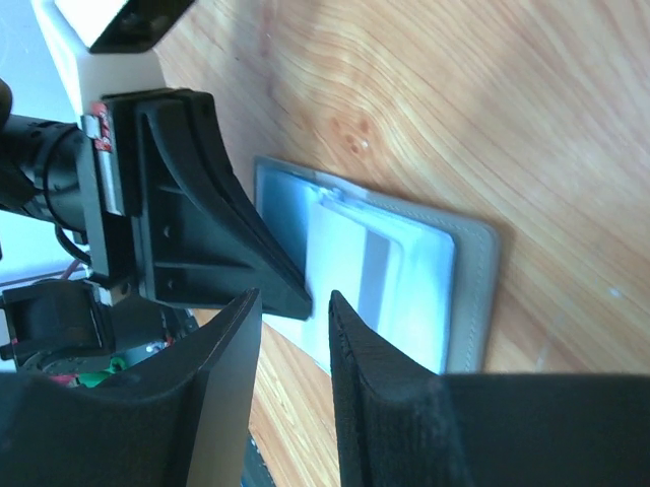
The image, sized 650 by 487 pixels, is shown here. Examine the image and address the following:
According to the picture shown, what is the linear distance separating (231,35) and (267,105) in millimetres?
58

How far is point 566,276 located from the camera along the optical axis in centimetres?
12.8

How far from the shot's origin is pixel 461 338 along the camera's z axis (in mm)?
160

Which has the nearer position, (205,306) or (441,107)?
(441,107)

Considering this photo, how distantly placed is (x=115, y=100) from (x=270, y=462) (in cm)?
28.2

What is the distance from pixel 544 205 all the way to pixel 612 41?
0.145 ft

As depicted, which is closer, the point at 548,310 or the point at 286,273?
the point at 548,310

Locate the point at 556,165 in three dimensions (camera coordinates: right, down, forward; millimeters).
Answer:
(65, -22, 125)

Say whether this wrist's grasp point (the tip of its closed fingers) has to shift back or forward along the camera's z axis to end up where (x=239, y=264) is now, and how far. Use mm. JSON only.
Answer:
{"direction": "forward", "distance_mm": 66}

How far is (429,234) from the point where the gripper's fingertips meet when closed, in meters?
0.06

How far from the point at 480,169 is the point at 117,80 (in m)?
0.16

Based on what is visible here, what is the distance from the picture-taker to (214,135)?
220mm

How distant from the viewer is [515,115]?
131 millimetres

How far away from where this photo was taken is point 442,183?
15.7 centimetres

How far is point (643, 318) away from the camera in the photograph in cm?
11.4

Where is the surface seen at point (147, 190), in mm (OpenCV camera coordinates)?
(-81, -24, 195)

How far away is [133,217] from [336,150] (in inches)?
3.99

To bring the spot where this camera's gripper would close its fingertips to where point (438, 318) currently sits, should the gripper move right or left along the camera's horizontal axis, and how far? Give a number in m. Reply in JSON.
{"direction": "right", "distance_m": 0.054}

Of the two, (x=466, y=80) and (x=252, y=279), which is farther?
(x=252, y=279)

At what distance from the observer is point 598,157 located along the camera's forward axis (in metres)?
0.12

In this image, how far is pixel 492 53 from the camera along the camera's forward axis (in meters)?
0.13

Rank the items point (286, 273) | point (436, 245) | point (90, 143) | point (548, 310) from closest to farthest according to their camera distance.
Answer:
point (548, 310)
point (436, 245)
point (90, 143)
point (286, 273)

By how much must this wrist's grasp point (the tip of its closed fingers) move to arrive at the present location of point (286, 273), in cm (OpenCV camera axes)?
(-0.7, -0.4, 6.7)

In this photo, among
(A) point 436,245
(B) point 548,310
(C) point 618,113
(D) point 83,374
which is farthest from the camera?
(D) point 83,374

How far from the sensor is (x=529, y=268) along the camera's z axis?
0.14 m

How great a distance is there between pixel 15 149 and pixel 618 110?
25.2 cm

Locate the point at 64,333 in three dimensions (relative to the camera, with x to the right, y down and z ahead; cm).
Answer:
(-23.0, 7.9, 37.4)
